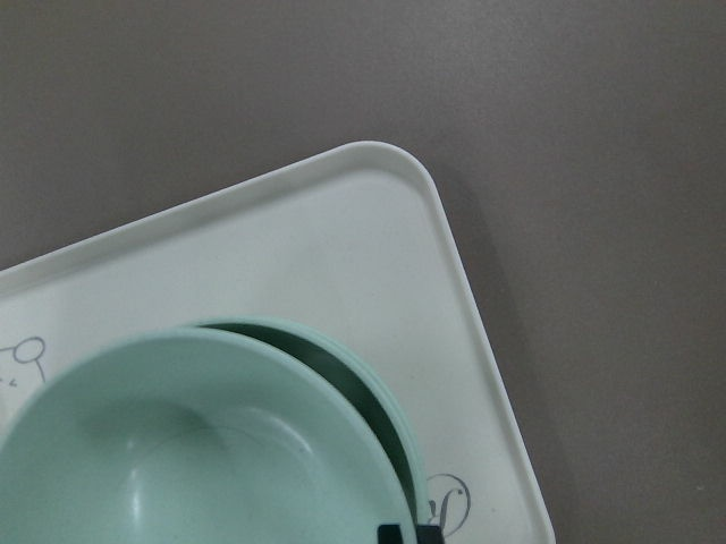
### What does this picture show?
Two nested mint-green bowls sit over a white tray with rounded corners and line drawings, on a plain grey-brown surface.

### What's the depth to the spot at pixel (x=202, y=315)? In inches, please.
10.3

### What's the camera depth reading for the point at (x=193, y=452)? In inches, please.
8.5

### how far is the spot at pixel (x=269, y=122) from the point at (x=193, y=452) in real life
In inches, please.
6.3

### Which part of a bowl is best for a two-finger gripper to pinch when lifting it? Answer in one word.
Rim

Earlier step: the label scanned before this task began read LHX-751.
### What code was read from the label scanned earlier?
LHX-751

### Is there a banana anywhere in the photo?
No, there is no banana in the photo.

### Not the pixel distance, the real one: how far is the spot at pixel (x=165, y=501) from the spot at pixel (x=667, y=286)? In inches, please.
9.1

